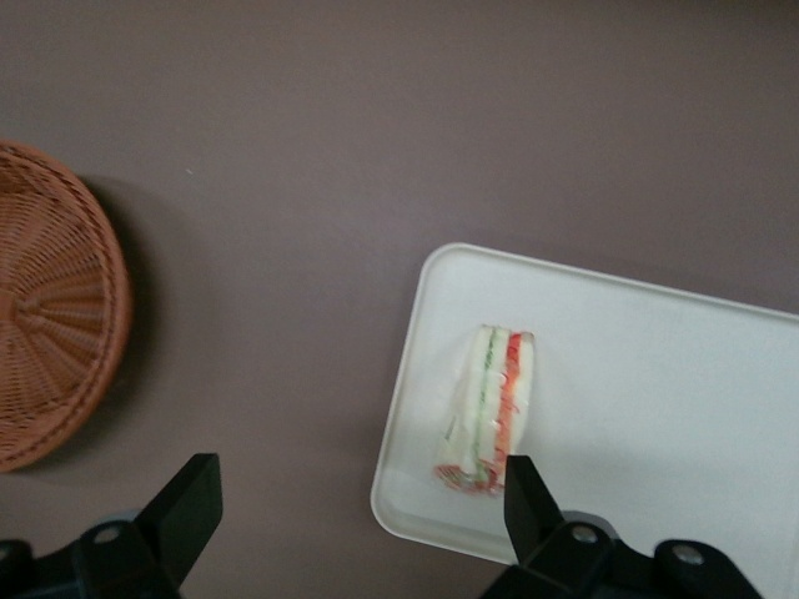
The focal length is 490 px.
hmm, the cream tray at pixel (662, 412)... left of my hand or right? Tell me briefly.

Should be right.

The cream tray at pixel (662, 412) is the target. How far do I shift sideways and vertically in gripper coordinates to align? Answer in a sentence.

Move 0.238 meters right and 0.081 meters down.

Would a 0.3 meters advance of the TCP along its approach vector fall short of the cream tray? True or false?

false

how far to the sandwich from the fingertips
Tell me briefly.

0.256 meters.

